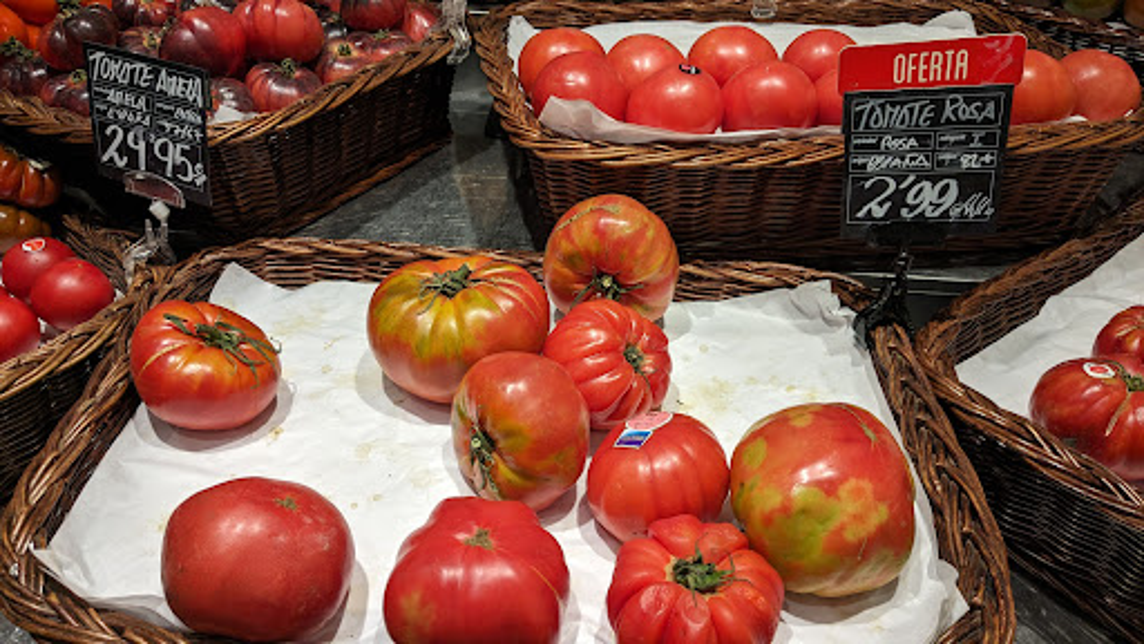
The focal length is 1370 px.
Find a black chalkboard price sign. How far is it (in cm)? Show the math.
Pixel: (150, 124)
Opposite edges: (112, 48), (195, 202)
Span in pixels = √((195 - 112)² + (202 - 48)²) = 175 px
Actual span ≈ 11.7 cm
Depth = focal length × actual span / span in pixels = 1370 × 11.7 / 175 = 91.6 cm
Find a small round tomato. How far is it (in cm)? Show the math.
Pixel: (519, 428)
Opposite edges: (503, 352), (537, 508)
Span in pixels = √((537 - 503)² + (508 - 352)²) = 160 px
Actual span ≈ 8.9 cm
Depth = focal length × actual span / span in pixels = 1370 × 8.9 / 160 = 76.2 cm
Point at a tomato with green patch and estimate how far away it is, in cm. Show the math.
Pixel: (825, 497)
Opposite edges: (771, 414), (883, 584)
Span in pixels = √((883 - 771)² + (584 - 414)²) = 204 px
Actual span ≈ 10.8 cm
Depth = focal length × actual span / span in pixels = 1370 × 10.8 / 204 = 72.5 cm
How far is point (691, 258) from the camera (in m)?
1.003
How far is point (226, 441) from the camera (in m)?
0.849
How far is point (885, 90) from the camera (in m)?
0.836
